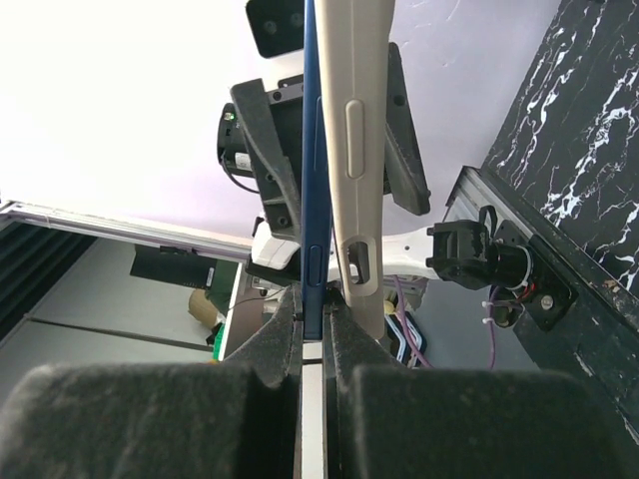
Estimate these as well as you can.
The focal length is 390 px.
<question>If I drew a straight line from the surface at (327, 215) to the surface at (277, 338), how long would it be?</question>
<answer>3.6 cm</answer>
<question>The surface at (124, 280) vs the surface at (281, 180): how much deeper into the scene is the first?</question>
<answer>331.3 cm</answer>
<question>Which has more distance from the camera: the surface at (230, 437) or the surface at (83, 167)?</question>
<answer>the surface at (83, 167)</answer>
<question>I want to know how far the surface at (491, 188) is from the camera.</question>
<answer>70.6 cm</answer>
